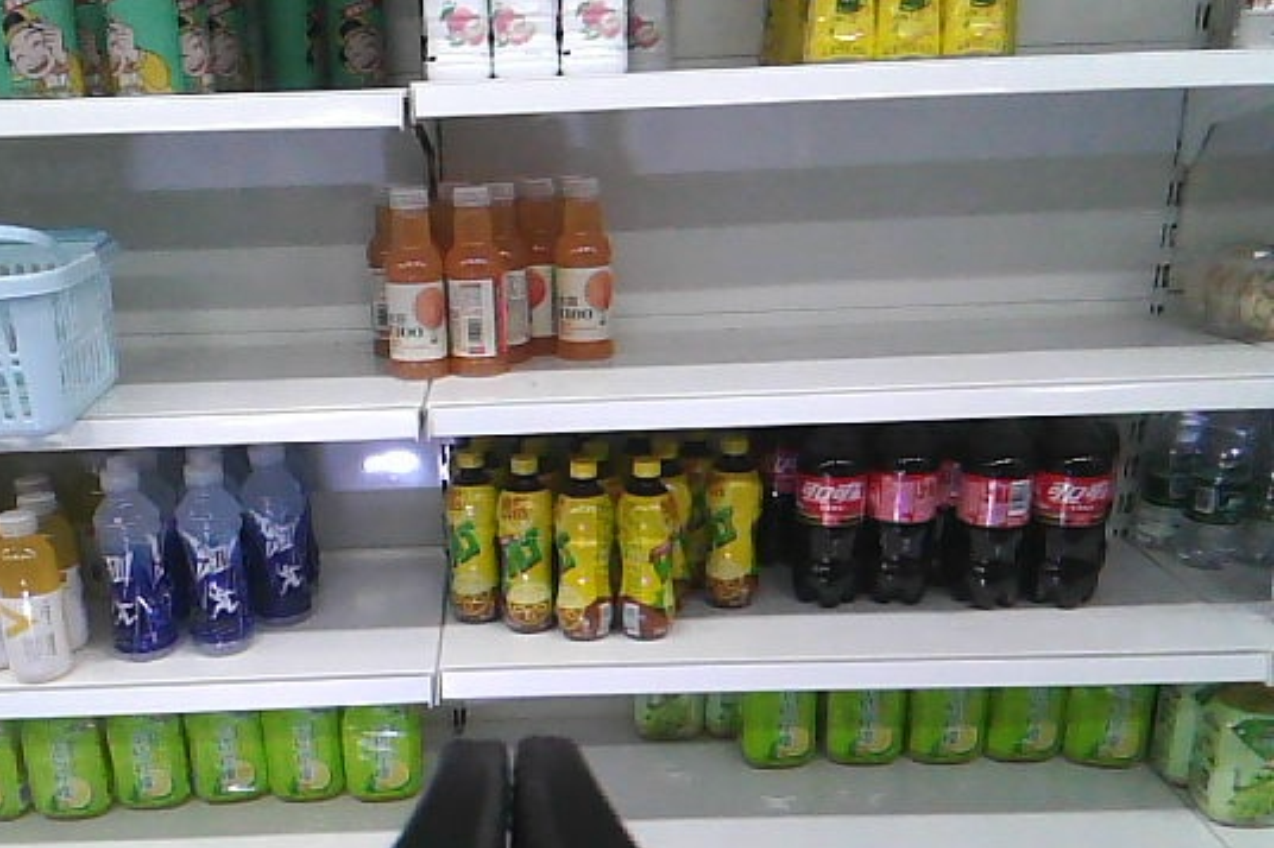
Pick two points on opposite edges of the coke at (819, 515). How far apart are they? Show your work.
Actual size ≈ 7.2 cm
Endpoints: (797, 514), (861, 518)
Size in pixels = sqrt((861 - 797)^2 + (518 - 514)^2) = 64 px
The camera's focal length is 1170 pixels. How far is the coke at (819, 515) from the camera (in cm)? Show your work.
Distance = focal length * actual size / size in pixels = 1170 * 7.2 / 64 = 131.6 cm
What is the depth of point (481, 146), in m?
1.424
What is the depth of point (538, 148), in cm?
142.4
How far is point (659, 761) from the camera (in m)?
1.548
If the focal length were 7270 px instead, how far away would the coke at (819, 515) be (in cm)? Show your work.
Distance = focal length * actual size / size in pixels = 7270 * 7.2 / 64 = 817.9 cm
